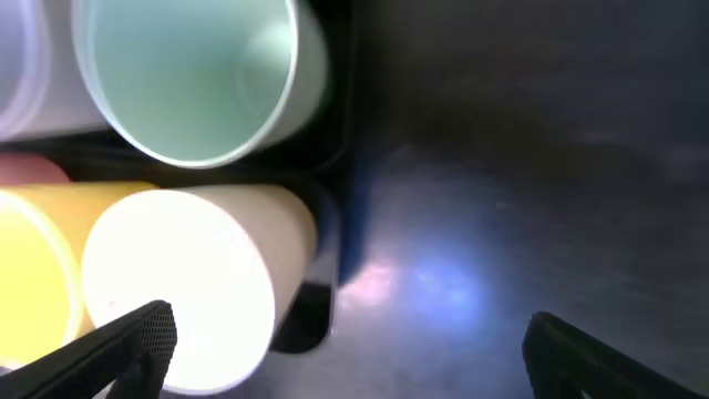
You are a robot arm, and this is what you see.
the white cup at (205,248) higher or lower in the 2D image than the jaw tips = higher
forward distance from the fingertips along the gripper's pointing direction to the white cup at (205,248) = 2.4 centimeters
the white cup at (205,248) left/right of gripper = left
